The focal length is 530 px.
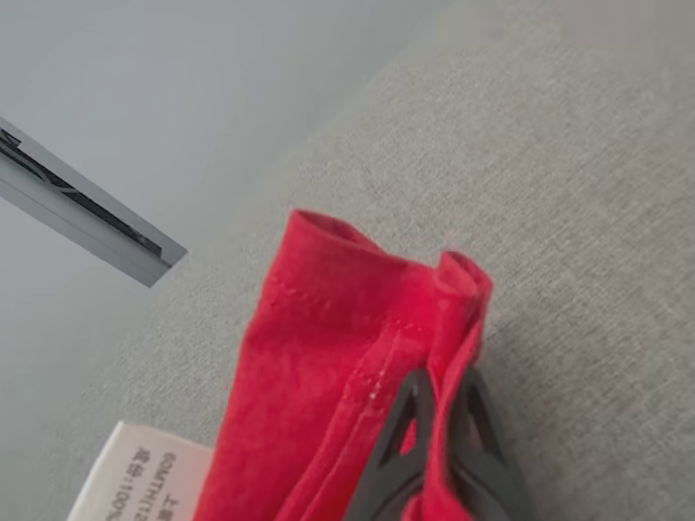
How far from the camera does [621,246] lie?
134mm

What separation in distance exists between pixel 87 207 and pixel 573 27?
605 mm

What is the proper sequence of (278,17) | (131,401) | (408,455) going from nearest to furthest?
(408,455) < (131,401) < (278,17)

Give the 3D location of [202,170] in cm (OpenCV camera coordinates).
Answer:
(-16.6, -10.2, 67.9)

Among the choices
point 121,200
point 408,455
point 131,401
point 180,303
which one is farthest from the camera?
point 121,200

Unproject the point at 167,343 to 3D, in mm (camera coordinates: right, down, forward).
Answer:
(-90, 43, 285)

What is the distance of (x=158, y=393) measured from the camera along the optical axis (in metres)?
0.25

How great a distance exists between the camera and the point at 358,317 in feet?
0.36

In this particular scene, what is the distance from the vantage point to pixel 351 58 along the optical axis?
2.081ft

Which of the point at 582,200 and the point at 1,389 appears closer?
the point at 582,200

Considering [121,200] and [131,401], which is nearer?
[131,401]

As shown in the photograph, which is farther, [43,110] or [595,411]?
[43,110]

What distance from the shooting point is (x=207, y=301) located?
28.7 cm

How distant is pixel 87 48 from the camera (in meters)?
0.60

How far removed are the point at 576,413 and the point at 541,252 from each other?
0.05 metres

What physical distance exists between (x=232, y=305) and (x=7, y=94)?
1.596ft

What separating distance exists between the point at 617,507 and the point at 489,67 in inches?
7.95

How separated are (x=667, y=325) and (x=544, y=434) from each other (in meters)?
0.04

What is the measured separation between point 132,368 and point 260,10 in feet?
1.42

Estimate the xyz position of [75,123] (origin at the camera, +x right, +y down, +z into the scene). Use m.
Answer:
(-0.283, -0.141, 0.635)

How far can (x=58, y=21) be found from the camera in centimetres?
58.5

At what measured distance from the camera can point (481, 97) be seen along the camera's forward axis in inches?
9.09

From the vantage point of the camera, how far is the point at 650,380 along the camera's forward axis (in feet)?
0.35
